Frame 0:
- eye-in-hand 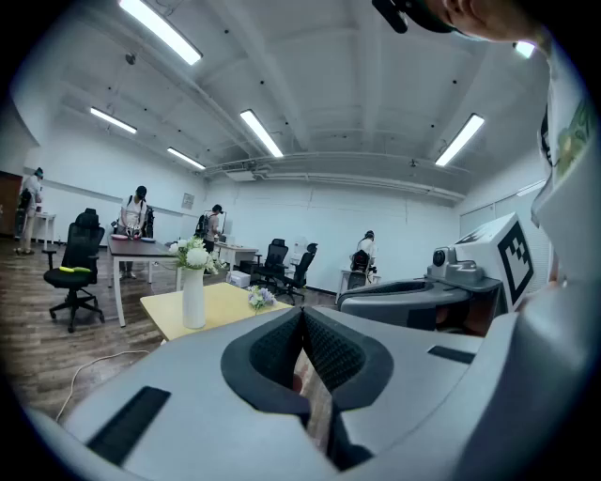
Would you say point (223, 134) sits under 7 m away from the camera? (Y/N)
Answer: Y.
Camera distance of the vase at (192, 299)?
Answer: It's 0.46 m away.
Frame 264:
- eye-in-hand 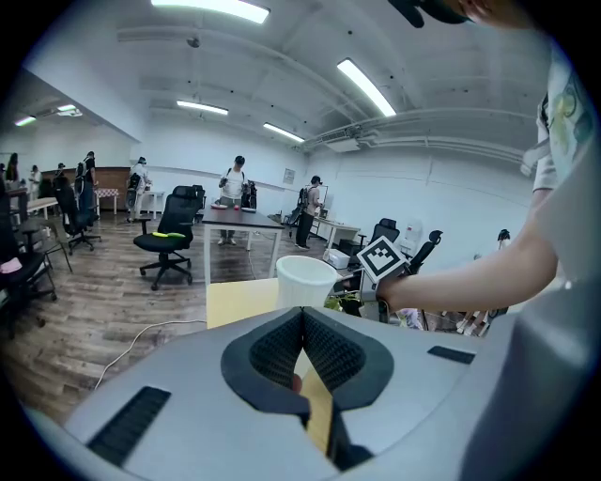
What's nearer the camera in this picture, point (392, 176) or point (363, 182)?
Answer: Point (392, 176), by the look of it.
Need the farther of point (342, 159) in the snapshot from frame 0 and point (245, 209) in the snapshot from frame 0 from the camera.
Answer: Point (245, 209) in the snapshot from frame 0 lies farther out.
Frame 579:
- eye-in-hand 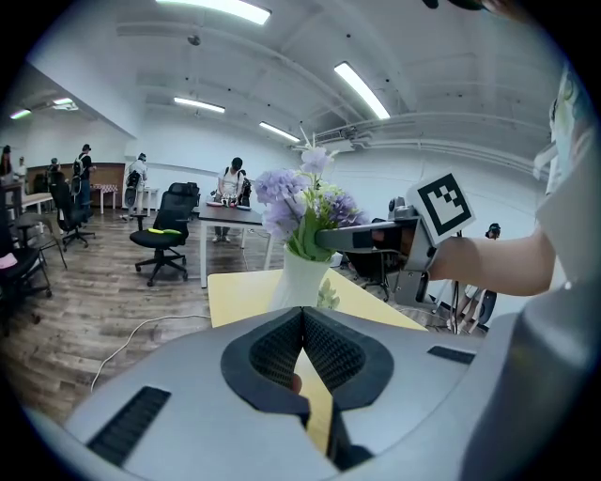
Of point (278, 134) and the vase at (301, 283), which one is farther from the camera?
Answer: That would be point (278, 134).
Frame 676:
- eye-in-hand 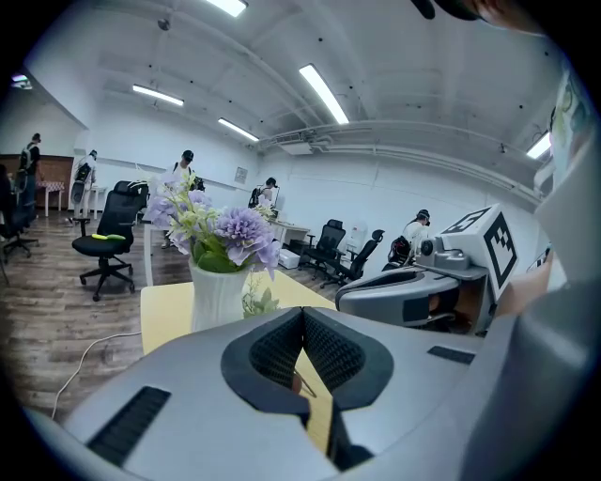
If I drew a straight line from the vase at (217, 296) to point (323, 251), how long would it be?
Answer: My estimate is 3.16 m.
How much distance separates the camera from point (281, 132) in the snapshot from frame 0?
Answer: It's about 2.87 m away.
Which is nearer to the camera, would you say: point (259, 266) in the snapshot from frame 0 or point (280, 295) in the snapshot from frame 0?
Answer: The closer one is point (280, 295) in the snapshot from frame 0.
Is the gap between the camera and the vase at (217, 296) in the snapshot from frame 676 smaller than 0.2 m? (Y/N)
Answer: Y.
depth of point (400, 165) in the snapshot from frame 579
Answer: It's about 2.98 m away.
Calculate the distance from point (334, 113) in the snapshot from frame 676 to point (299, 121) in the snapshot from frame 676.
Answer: It's about 1.99 m.
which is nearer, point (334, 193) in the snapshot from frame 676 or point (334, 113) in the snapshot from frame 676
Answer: Point (334, 113) in the snapshot from frame 676 is in front.
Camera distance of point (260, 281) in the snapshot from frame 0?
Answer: That's 3.53 m.
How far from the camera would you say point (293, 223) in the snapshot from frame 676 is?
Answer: The camera is 4.60 m from point (293, 223) in the snapshot from frame 676.
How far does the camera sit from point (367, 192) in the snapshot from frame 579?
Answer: I'd estimate 3.71 m.
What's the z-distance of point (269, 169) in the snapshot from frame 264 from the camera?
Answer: Looks like 5.30 m.
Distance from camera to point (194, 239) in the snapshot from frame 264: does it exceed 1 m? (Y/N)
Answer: Y.
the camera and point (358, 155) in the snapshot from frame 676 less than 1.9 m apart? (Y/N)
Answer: N.
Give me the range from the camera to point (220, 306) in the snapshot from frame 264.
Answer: Estimated at 0.39 m.
